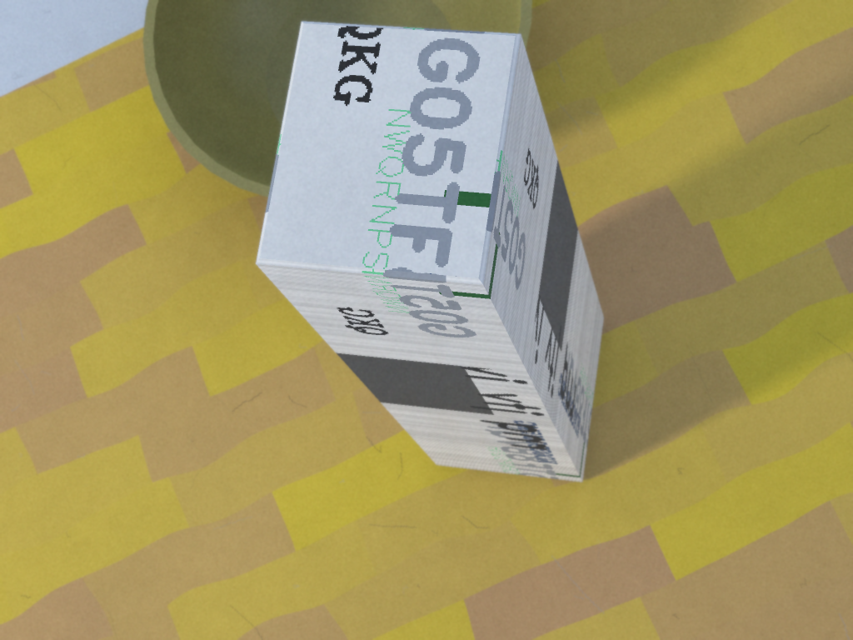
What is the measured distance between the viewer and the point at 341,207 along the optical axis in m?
0.279

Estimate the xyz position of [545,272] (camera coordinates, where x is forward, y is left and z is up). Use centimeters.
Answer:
(33.5, -2.4, 1.0)

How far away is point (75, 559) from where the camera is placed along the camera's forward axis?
1.491ft

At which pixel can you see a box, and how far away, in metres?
[437,242], 0.274 metres

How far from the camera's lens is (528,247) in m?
0.312

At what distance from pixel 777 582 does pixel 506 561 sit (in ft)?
0.230

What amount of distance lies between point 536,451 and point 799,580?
0.254ft

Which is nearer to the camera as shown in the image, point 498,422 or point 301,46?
point 301,46

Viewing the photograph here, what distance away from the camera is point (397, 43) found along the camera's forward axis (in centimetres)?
28.5

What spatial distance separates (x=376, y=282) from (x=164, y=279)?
0.206 meters

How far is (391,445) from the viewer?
447 millimetres

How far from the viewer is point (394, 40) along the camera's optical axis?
0.938 feet

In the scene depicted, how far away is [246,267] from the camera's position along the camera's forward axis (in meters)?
0.470

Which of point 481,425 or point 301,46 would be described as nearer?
point 301,46

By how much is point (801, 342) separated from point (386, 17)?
15.3cm

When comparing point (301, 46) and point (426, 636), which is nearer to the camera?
point (301, 46)

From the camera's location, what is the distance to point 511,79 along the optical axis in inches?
11.02

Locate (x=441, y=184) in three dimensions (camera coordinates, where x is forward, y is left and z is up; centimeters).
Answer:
(27.6, -0.2, 2.3)
